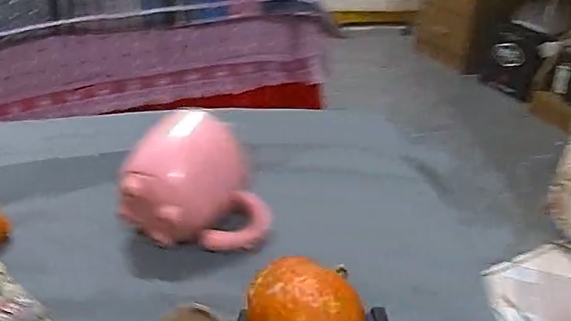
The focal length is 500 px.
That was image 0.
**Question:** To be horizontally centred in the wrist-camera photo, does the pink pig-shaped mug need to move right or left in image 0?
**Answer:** Right.

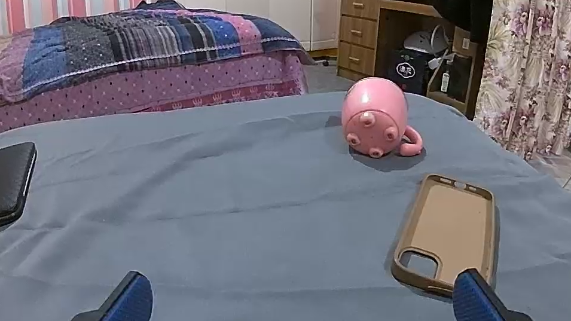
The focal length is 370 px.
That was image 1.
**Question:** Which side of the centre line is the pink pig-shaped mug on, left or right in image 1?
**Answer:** Right.

